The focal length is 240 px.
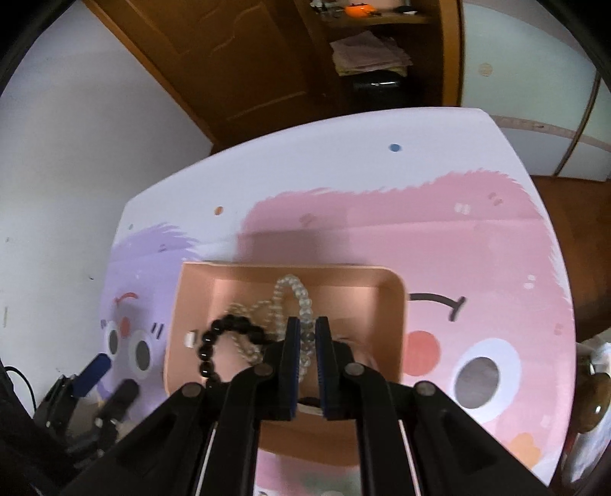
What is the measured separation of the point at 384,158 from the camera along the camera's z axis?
0.214 meters

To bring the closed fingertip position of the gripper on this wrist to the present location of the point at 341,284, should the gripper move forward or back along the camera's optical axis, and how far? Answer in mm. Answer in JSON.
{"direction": "forward", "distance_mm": 48}

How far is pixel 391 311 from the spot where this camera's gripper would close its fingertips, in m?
0.059

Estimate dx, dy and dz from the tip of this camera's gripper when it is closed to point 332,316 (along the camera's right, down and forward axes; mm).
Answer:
(19, 5, 47)

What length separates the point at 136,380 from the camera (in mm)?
222

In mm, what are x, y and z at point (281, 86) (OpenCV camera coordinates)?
(-139, -994, 1035)

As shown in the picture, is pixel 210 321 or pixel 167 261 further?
pixel 167 261

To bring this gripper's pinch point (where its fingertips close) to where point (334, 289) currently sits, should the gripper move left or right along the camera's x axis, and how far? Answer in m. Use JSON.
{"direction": "right", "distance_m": 0.021}

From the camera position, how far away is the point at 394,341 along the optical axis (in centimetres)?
13.1

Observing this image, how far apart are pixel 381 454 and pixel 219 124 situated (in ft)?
5.417

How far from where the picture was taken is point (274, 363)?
0.089m

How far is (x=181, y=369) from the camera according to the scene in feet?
0.554

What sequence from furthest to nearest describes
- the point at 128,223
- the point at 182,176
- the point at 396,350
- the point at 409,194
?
1. the point at 128,223
2. the point at 182,176
3. the point at 409,194
4. the point at 396,350

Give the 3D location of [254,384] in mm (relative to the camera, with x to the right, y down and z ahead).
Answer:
(-18, 42, 71)

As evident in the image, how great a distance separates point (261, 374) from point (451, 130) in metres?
0.295

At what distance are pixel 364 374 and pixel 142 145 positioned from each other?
128.9cm

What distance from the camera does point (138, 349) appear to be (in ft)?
0.776

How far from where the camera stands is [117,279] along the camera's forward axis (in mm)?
305

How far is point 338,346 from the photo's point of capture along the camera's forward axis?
3.86 inches

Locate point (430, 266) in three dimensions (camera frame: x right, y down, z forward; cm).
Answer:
(9.8, 0.3, 16.6)

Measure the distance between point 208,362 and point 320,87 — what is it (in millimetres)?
1391

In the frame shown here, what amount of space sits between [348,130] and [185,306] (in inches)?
10.10

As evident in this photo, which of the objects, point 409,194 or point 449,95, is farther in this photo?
point 449,95

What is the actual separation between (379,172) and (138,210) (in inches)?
16.04

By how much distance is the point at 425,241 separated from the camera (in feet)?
0.571

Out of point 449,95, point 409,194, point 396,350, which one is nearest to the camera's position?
point 396,350
